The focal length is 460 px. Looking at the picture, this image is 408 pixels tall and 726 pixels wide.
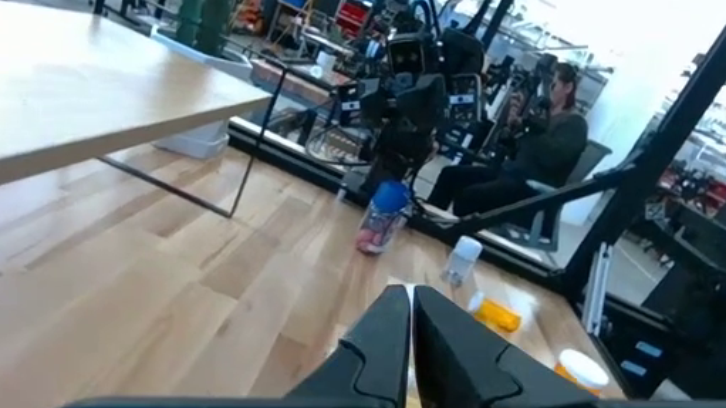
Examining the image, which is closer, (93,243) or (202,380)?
(202,380)

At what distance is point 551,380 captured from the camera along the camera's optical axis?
61 millimetres

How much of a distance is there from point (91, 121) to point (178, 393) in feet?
0.555

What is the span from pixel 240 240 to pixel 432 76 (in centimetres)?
30.5

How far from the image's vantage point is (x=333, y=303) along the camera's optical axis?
452mm

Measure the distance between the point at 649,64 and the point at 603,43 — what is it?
41.3cm

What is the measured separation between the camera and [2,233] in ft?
1.145

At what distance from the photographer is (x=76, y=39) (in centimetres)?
35.2

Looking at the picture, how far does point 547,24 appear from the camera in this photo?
3978 mm

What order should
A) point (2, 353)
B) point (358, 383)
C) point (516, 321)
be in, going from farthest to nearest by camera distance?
point (516, 321)
point (2, 353)
point (358, 383)

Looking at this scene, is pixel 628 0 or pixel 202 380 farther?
pixel 628 0

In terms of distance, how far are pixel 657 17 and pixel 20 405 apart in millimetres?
4483

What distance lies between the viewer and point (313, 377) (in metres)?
0.064

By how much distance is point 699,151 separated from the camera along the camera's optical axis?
12.448 ft

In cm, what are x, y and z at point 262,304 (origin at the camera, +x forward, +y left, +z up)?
(40.3, 8.9, -8.9)

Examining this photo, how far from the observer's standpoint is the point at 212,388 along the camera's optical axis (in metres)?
0.299

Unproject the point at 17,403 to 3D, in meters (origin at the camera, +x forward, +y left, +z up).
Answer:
(0.240, 0.182, -0.105)

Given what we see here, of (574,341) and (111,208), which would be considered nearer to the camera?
(111,208)

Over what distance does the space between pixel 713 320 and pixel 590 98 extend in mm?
3499

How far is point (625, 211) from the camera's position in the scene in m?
0.709

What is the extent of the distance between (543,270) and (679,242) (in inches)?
9.77

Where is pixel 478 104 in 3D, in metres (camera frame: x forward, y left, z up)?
(0.588, -0.146, 0.126)

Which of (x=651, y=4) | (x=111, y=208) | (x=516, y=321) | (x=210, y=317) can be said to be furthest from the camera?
(x=651, y=4)
